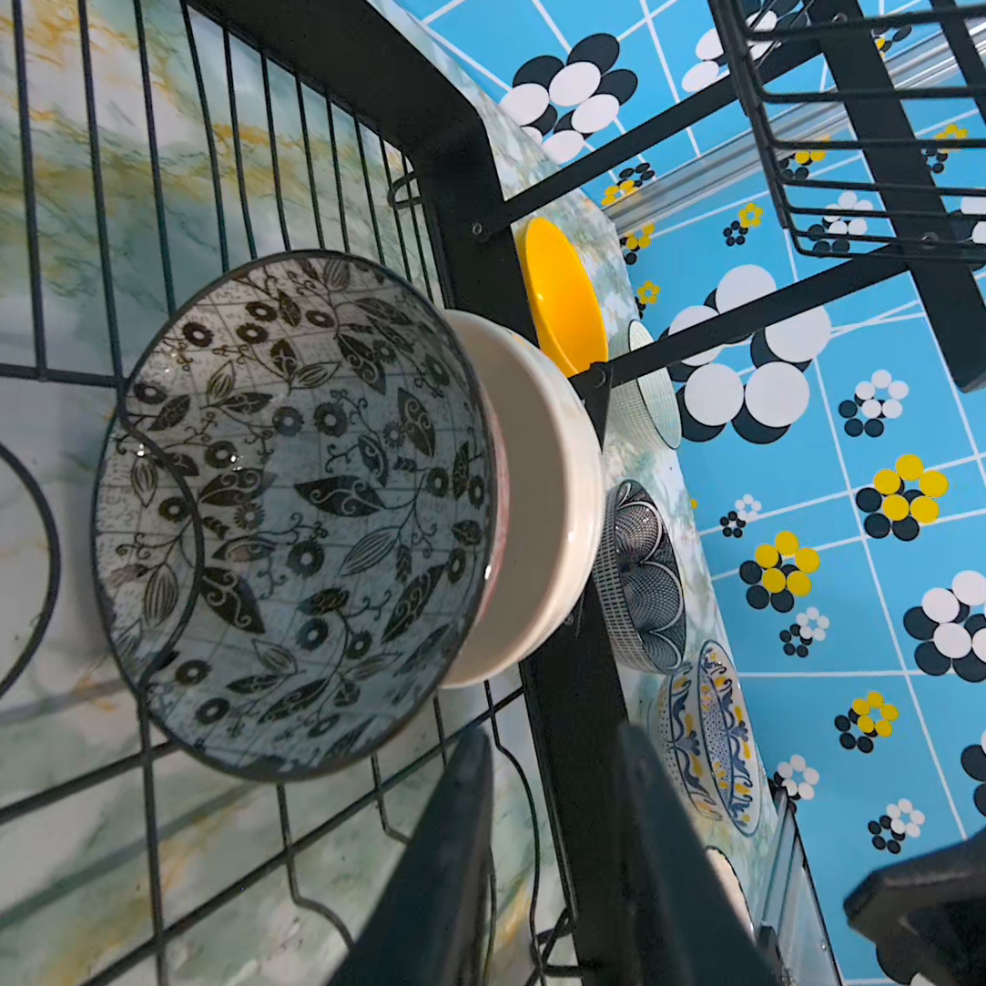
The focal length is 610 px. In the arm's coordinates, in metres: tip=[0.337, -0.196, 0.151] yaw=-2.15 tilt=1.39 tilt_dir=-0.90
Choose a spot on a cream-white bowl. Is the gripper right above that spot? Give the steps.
Cream-white bowl: pixel (553, 510)
Where the gripper would land: (68, 844)
Gap right in the image ≈ 0.041 m
Gap up in the image ≈ 0.073 m
Image right, in the arm's axes = (cos(yaw), sin(yaw)) = (cos(-2.15), sin(-2.15)) = (-0.547, -0.837)
Image up, in the arm's axes = (-sin(yaw), cos(yaw)) = (0.837, -0.547)
Move = gap right · image right + gap up · image up = 0.041 · (-0.547, -0.837) + 0.073 · (0.837, -0.547) = (0.039, -0.074) m
Goal = tip + move = (0.337, -0.196) + (0.039, -0.074) = (0.376, -0.270) m
Distance to move = √(0.039² + (-0.074)²) = 0.084 m
Lined up (within 0.02 m)? 0.084 ≥ 0.02, so no
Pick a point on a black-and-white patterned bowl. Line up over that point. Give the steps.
Black-and-white patterned bowl: pixel (304, 450)
Where the gripper would land: (68, 844)
Gap right in the image ≈ 0.002 m
Gap up in the image ≈ 0.097 m
Image right, in the arm's axes = (cos(yaw), sin(yaw)) = (cos(-2.15), sin(-2.15)) = (-0.547, -0.837)
Image up, in the arm's axes = (-sin(yaw), cos(yaw)) = (0.837, -0.547)
Move = gap right · image right + gap up · image up = 0.002 · (-0.547, -0.837) + 0.097 · (0.837, -0.547) = (0.080, -0.055) m
Goal = tip + move = (0.337, -0.196) + (0.080, -0.055) = (0.417, -0.251) m
Distance to move = √(0.080² + (-0.055)²) = 0.097 m
Lined up to begin with (within 0.02 m)? 0.097 ≥ 0.02, so no
